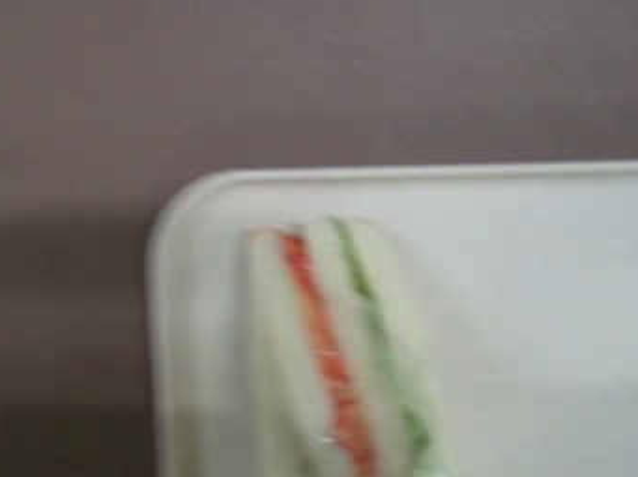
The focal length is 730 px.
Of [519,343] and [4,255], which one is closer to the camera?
[4,255]

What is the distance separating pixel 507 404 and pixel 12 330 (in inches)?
7.71

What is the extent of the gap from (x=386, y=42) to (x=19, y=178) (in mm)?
141

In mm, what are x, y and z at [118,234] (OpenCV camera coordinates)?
(-75, -1, 267)

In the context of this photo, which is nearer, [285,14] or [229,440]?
[285,14]

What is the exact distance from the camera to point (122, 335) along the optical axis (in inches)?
10.78

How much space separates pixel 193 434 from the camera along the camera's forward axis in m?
0.278

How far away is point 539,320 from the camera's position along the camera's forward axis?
28.5cm

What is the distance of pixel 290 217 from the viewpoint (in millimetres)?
269

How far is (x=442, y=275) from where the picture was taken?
0.278 m

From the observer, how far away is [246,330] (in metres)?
0.273

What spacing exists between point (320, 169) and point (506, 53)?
75mm

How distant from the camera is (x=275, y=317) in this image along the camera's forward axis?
0.253 meters

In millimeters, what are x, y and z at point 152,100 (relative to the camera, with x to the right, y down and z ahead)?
(-60, -50, 260)

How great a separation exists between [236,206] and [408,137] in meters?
0.067

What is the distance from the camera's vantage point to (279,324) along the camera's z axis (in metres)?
0.252

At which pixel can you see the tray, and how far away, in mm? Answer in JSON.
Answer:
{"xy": [631, 399], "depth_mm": 294}

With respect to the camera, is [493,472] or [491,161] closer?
[491,161]
